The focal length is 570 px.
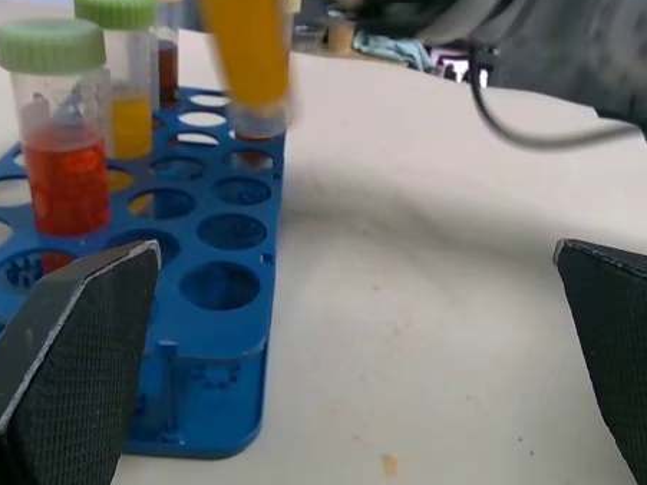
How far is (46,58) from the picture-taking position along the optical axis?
175 millimetres

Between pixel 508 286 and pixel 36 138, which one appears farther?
pixel 508 286

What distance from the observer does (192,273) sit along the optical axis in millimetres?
205

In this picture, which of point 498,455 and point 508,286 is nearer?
point 498,455

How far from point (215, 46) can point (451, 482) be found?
171 millimetres

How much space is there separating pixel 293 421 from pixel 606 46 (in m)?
0.21

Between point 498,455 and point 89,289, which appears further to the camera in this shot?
point 498,455

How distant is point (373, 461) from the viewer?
19.9 centimetres

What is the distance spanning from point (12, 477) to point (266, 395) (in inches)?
6.41

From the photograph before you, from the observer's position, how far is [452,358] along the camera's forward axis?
0.813 feet

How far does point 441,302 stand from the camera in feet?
0.92

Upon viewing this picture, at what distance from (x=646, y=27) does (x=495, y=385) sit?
16.2cm

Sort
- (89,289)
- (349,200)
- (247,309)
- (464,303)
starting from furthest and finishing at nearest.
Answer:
(349,200), (464,303), (247,309), (89,289)

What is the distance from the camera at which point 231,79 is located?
0.21m

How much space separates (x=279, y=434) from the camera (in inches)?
8.03

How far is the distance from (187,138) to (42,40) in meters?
0.14

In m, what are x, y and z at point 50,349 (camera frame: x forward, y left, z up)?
(0.064, 0.031, -0.012)

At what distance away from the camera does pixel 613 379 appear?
86 millimetres

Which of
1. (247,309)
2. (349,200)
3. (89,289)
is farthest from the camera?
(349,200)

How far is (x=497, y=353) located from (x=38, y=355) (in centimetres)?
22.1

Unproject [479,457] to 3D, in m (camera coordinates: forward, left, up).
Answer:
(0.206, -0.055, -0.075)

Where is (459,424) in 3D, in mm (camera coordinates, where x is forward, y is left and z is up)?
(218, -51, -68)

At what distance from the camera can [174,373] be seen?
17.6cm
